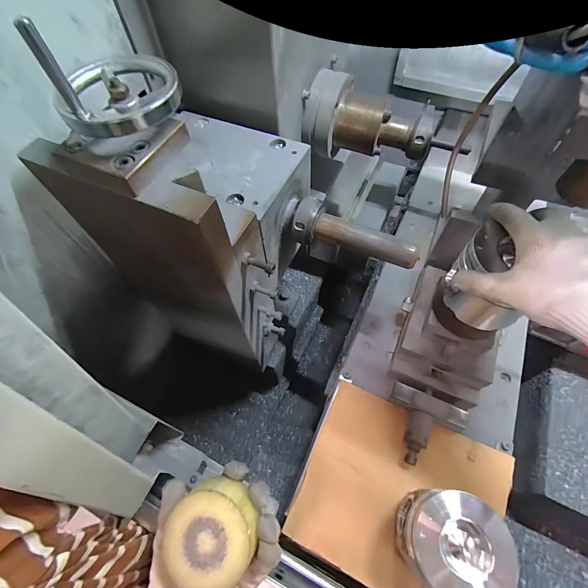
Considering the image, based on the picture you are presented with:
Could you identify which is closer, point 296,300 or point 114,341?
point 114,341

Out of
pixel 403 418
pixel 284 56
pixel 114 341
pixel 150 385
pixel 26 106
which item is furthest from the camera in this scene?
pixel 150 385

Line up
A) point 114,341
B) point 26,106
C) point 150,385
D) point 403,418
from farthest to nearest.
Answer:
point 150,385 > point 114,341 > point 403,418 > point 26,106

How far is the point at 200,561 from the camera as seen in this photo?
26.8 cm

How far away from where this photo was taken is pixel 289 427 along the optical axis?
2.396 ft

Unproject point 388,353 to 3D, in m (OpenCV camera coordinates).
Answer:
(0.147, 0.092, 0.486)

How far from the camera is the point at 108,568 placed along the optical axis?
27.2 centimetres

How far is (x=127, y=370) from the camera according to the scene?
1.909 ft

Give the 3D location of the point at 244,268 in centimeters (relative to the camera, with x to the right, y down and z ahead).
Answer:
(-5.5, -2.9, 35.0)

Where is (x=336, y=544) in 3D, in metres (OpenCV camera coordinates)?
(0.050, 0.294, 0.367)

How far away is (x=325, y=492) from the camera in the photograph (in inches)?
15.29

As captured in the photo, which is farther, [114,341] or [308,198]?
[114,341]

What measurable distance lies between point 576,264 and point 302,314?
48.2 centimetres

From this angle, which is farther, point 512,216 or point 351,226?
point 351,226

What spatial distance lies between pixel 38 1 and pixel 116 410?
14.63 inches

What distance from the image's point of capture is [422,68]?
2.415ft

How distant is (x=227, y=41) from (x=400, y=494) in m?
0.624

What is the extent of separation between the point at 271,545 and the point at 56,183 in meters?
0.403

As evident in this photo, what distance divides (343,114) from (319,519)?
0.558m

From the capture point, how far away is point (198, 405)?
2.543 feet

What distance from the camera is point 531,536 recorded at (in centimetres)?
59.3

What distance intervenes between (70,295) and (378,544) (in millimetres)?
497

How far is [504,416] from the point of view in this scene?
444mm
